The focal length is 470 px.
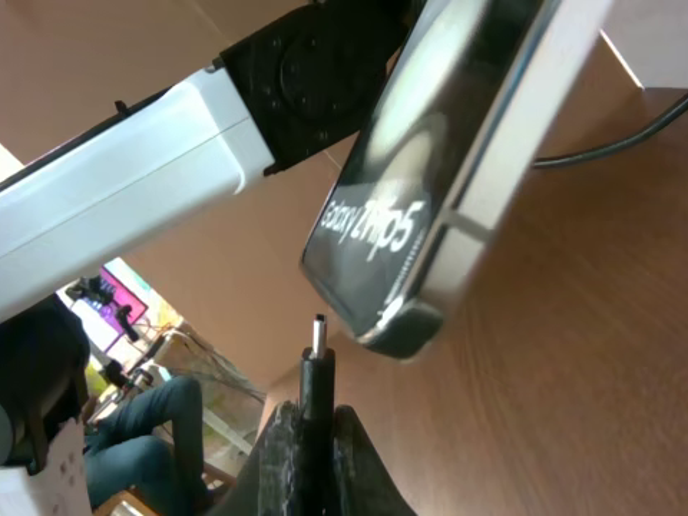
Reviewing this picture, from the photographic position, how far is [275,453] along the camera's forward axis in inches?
2.76

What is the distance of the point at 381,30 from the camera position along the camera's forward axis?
197mm

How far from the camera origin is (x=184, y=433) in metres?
1.470

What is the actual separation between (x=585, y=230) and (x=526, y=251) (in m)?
0.075

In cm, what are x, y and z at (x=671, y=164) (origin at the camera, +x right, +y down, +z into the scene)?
(36.0, -10.4, 52.4)

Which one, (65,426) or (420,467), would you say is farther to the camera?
(420,467)

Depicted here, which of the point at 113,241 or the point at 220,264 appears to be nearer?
the point at 113,241

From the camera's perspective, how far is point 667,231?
0.452m

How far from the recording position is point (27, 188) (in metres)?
0.209

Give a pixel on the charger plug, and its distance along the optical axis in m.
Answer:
(317,376), 0.089 m

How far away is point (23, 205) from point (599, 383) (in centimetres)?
41.4

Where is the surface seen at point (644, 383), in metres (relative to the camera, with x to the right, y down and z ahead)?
(0.223, 0.093, 0.353)

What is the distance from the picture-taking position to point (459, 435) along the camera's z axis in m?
0.448

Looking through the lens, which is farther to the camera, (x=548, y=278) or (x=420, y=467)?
(x=548, y=278)

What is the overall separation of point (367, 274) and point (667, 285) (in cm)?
43.8

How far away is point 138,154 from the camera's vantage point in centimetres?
20.7

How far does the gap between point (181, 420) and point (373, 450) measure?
5.149 feet

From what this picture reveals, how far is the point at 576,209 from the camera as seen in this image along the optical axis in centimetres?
58.9
